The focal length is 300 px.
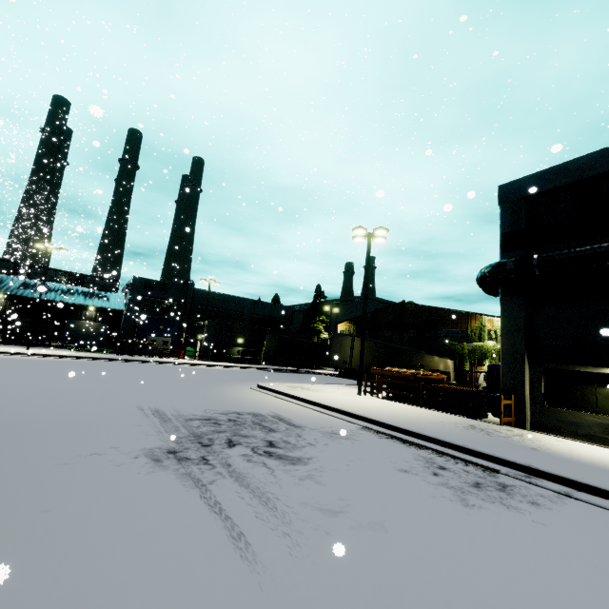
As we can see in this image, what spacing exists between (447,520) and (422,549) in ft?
3.45

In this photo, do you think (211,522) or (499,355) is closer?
(211,522)

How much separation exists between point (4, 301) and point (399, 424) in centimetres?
4961

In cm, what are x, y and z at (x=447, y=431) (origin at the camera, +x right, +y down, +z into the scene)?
(466, 413, 990)

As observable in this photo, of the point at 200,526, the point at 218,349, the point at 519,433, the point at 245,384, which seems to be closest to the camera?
the point at 200,526

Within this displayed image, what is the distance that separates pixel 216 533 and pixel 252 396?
11513 millimetres

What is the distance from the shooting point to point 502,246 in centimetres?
1410

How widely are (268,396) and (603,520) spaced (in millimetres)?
12512

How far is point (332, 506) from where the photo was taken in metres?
4.70

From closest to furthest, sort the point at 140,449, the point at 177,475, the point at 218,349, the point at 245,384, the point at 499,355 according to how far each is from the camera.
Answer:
1. the point at 177,475
2. the point at 140,449
3. the point at 245,384
4. the point at 499,355
5. the point at 218,349

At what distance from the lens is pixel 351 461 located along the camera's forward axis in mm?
6910

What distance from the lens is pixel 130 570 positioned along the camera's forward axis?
3.02 m

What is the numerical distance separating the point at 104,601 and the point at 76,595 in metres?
0.26

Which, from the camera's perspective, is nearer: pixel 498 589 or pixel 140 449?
pixel 498 589

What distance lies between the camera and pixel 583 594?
330 cm

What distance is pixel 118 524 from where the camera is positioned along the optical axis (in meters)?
3.73

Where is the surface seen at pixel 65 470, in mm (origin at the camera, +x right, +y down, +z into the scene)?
(-3982, 2763, 5066)

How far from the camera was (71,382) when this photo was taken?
46.1 ft

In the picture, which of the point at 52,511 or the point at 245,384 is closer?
the point at 52,511

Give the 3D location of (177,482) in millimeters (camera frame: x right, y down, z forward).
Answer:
(-2084, 2927, 4996)

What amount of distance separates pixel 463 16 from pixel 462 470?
1063 centimetres

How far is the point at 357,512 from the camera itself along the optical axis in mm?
4602

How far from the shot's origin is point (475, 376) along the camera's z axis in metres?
30.8
